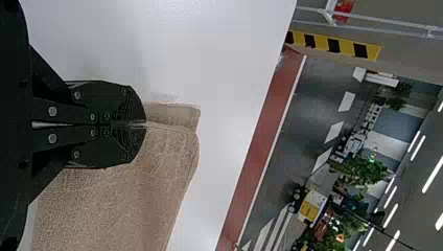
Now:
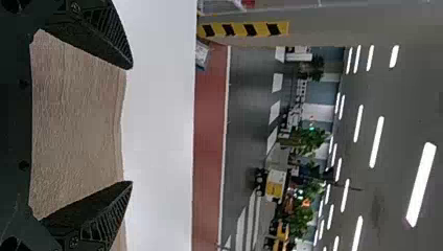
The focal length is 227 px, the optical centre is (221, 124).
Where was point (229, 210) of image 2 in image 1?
[256, 216]
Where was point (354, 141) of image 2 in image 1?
[422, 191]
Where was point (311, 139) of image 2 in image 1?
[368, 172]
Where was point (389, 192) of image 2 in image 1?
out of view
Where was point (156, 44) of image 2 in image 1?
[234, 76]
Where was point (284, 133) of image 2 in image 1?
[338, 156]
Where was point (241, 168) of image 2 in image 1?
[281, 179]
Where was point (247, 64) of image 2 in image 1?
[319, 76]
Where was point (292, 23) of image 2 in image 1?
[384, 50]
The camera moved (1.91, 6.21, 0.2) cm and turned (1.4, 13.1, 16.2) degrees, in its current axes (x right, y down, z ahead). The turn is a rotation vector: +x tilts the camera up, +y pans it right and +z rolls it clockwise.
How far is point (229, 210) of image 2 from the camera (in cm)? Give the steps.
Same point in image 1: (256, 216)
Lens distortion: small
Without the rotation = (256, 216) rotated by (-1.4, -13.1, -16.2) degrees = (229, 214)
Shift in y = 214 - 210 = 4 px, too small to triangulate
Depth by eye ≈ 378.2 cm
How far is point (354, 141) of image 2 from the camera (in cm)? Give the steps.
Same point in image 1: (422, 191)
Lens distortion: small
Without the rotation = (422, 191) rotated by (-1.4, -13.1, -16.2) degrees = (354, 143)
Shift in y = 143 - 141 = 2 px, too small to triangulate
Depth by eye ≈ 773.4 cm
